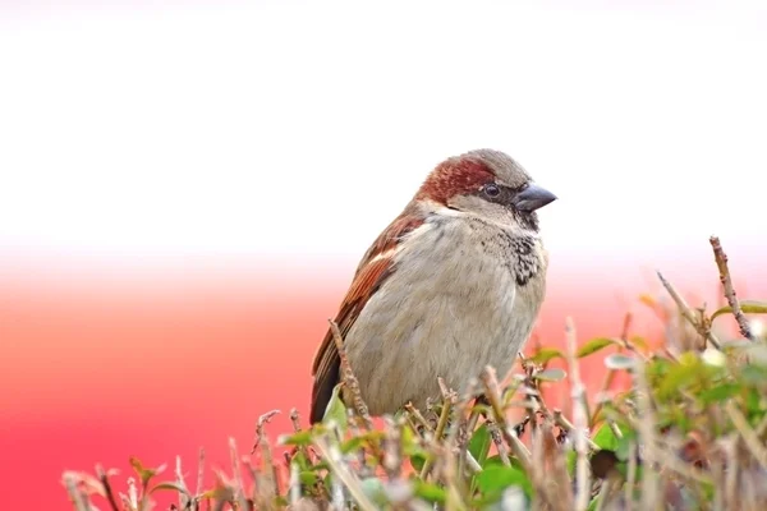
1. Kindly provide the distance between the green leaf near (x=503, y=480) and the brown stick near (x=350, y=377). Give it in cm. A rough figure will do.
10 centimeters
